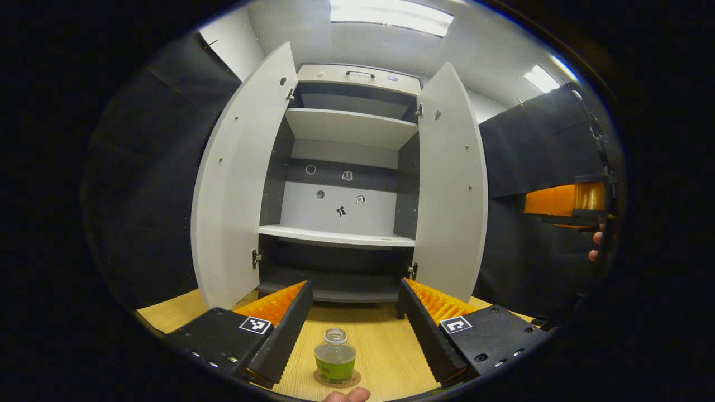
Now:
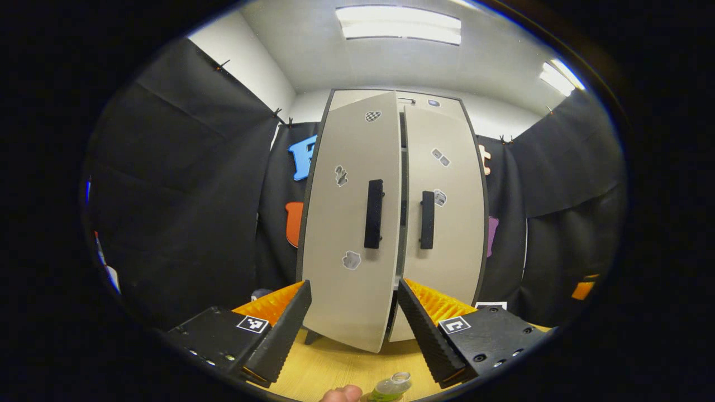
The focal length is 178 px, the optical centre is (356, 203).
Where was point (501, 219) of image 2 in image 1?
hidden
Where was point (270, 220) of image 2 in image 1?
hidden
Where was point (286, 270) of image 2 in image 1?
hidden
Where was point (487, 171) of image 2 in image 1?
hidden
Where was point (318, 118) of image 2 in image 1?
hidden
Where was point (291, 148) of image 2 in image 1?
hidden
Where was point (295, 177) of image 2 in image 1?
hidden
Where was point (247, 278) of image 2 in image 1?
hidden
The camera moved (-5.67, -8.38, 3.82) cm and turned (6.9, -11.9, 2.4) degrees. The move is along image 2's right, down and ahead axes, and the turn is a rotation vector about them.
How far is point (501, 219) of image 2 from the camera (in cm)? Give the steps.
Same point in image 1: hidden, so can't triangulate
Estimated depth ≈ 81.6 cm
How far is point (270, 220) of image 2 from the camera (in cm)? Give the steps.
Same point in image 1: hidden, so can't triangulate
Estimated depth ≈ 97.8 cm
